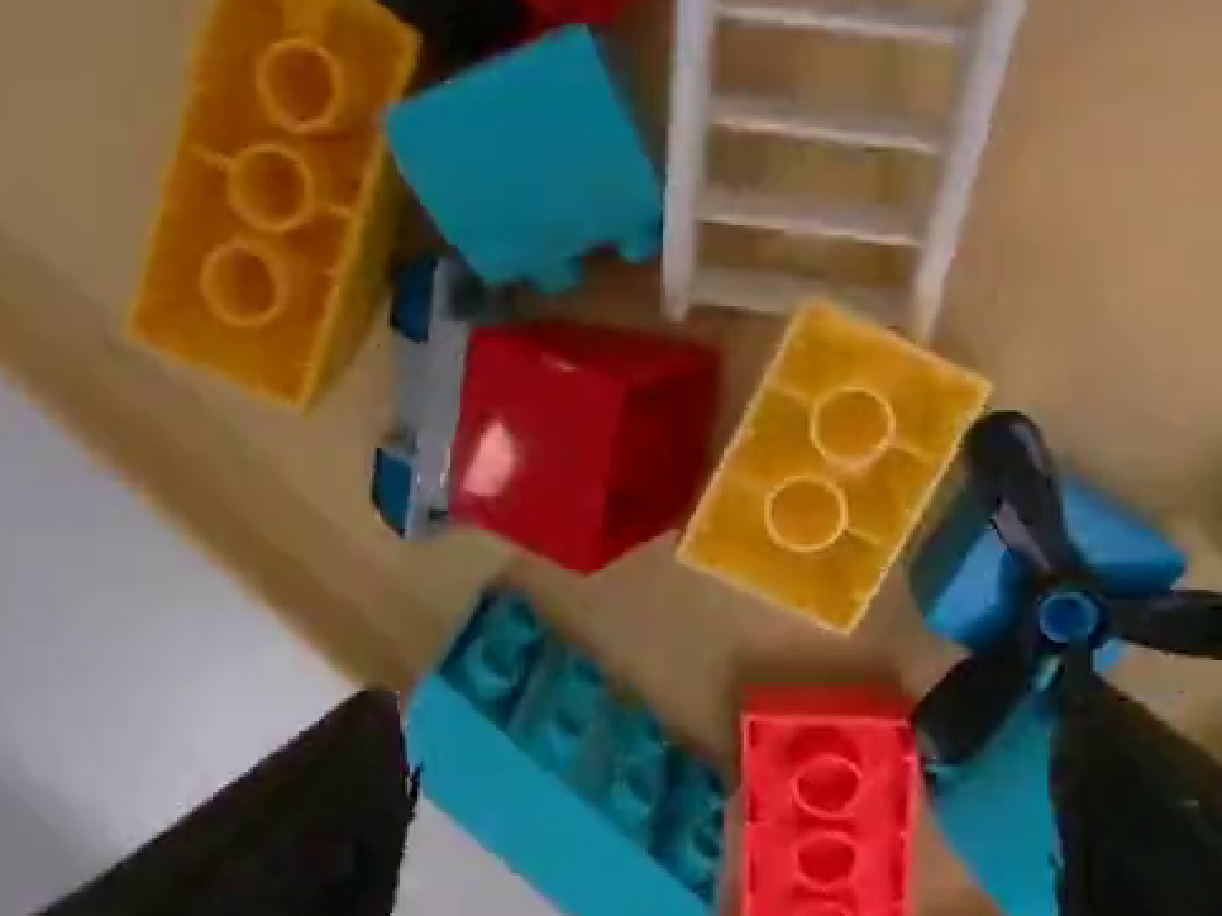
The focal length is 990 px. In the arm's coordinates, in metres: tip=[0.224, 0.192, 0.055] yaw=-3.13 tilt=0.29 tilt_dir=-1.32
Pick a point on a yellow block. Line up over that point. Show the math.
Yellow block: pixel (858, 416)
Where the gripper would land: (756, 522)
Offset right in the image ≈ 0.015 m
Offset up in the image ≈ 0.018 m
Image right, in the arm's axes = (cos(yaw), sin(yaw)) = (cos(-3.13), sin(-3.13)) = (-1.000, -0.012)
Image up, in the arm's axes = (-sin(yaw), cos(yaw)) = (0.012, -1.000)
Move = offset right × image right + offset up × image up = 0.015 × (-1.000, -0.012) + 0.018 × (0.012, -1.000) = (-0.015, -0.018) m
Goal = tip + move = (0.224, 0.192) + (-0.015, -0.018) = (0.209, 0.174) m
Length of the move = √((-0.015)² + (-0.018)²) = 0.023 m
Lined up to begin with (within 0.02 m)? 0.023 ≥ 0.02, so no
